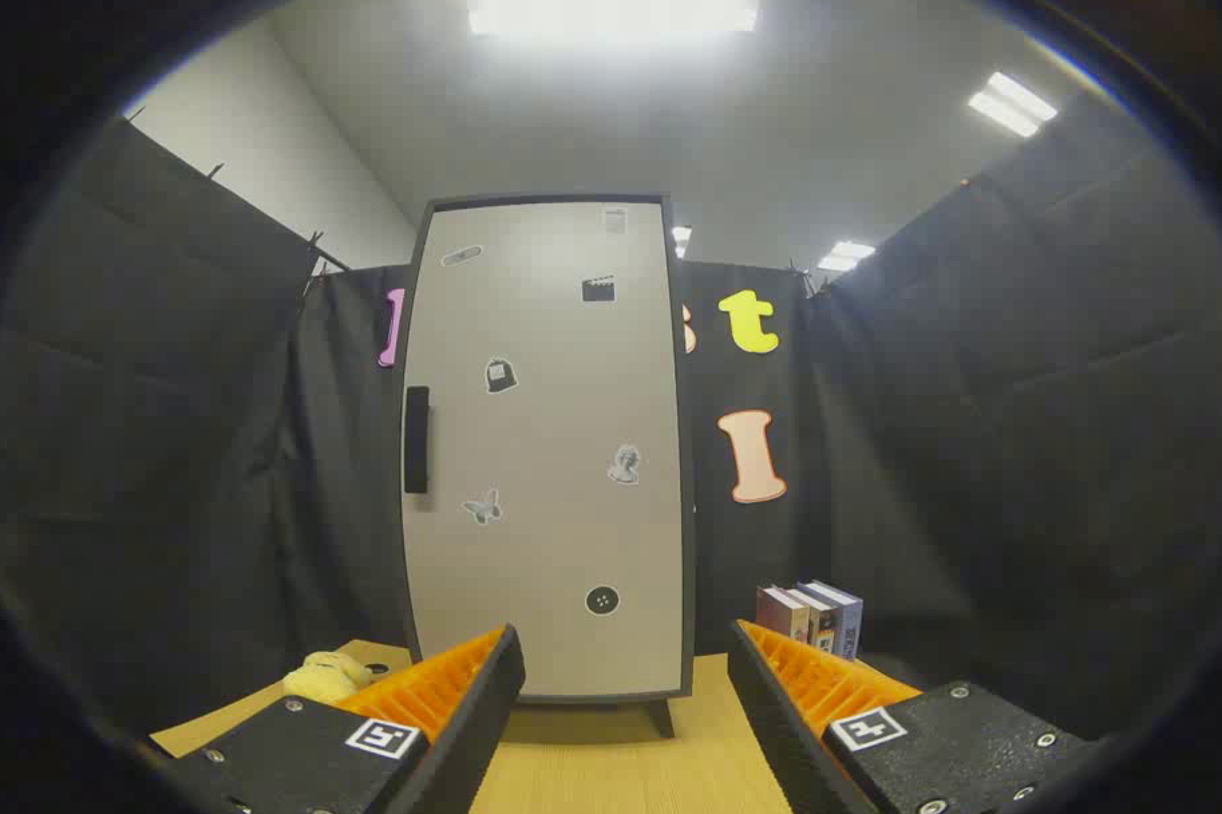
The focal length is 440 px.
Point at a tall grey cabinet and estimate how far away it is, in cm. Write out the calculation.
Location: (552, 446)
Edges: (404, 464), (683, 459)
Size in the image = √((683 − 404)² + (464 − 459)²) = 279 px
True size ≈ 34.2 cm
Depth = focal length × true size ÷ size in the image = 440 × 34.2 ÷ 279 = 53.9 cm
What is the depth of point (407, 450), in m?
0.488
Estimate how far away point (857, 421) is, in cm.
113.0
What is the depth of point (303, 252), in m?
1.102
